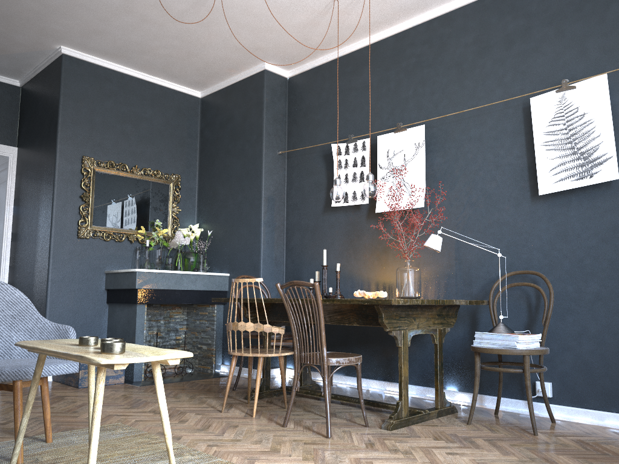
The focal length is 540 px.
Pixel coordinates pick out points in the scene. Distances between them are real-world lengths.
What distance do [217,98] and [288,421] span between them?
3.82 meters

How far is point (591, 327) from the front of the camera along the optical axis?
3.25 meters

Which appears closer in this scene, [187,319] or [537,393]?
[537,393]

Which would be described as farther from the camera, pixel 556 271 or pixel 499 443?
pixel 556 271

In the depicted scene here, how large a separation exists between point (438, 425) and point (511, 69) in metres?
2.46

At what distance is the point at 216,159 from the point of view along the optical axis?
5.67 meters

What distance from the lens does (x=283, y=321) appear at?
3704 mm

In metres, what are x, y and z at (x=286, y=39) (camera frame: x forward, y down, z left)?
(4.73, -1.77, 0.20)

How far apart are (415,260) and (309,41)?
7.13 feet

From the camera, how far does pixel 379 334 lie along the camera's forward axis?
4350 mm

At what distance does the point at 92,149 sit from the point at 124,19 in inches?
50.2

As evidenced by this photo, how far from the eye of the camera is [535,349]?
119 inches

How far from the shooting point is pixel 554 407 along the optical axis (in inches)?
131

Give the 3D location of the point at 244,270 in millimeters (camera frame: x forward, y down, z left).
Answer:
(5169, 293, 627)

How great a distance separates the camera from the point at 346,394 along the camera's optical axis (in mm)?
4087

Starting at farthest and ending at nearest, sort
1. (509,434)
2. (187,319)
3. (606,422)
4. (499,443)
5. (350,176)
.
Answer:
(187,319), (350,176), (606,422), (509,434), (499,443)

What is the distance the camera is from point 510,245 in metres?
3.65

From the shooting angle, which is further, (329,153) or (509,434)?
(329,153)

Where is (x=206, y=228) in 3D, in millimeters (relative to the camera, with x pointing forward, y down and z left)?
(5687, -133, 1094)

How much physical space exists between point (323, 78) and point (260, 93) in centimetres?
64

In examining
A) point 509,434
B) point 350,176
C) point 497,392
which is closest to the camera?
point 509,434

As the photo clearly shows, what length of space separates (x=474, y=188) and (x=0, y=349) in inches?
123

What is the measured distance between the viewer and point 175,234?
559 centimetres
